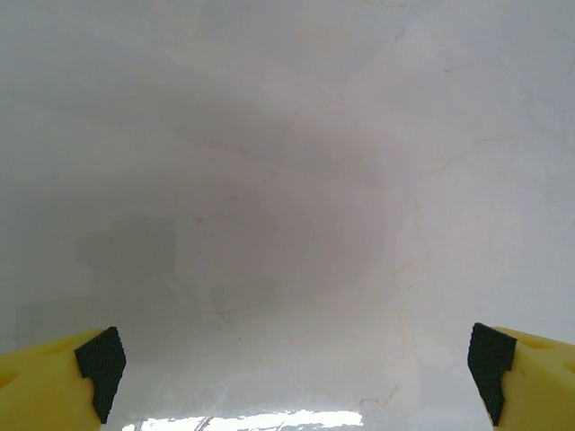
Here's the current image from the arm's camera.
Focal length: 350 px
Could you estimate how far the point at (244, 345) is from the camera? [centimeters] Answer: Approximately 13.8 centimeters
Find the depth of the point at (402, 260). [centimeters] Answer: Approximately 17.1 centimeters
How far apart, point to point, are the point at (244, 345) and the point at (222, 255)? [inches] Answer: Approximately 1.4 inches
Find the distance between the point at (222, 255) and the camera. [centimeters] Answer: Approximately 13.8 centimeters
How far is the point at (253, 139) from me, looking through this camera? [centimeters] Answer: Approximately 14.6 centimeters
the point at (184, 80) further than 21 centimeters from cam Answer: Nope
